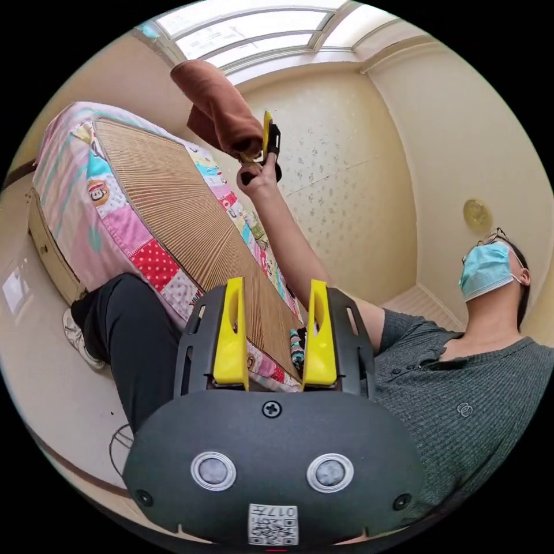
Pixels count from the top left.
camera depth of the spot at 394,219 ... 86.6in
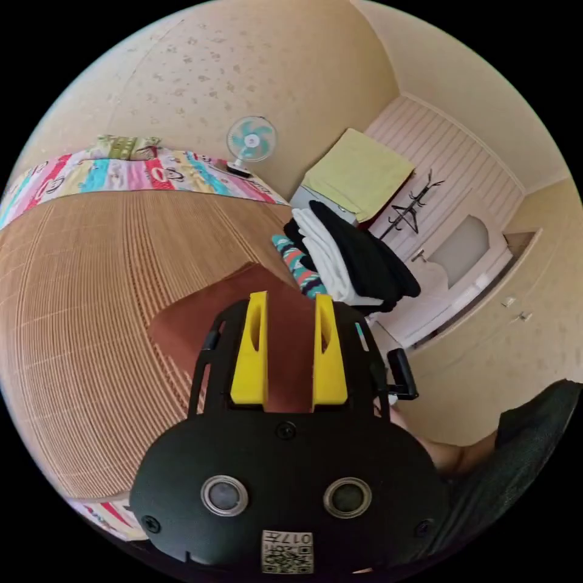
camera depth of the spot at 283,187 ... 76.4in
